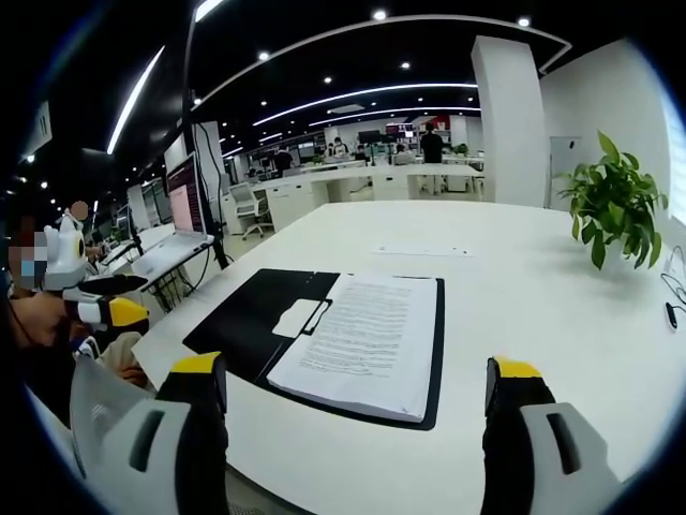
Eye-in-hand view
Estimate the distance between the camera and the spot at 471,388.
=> ~0.23 m.
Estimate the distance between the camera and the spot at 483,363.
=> ~0.26 m.
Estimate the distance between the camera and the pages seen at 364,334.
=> ~0.34 m.
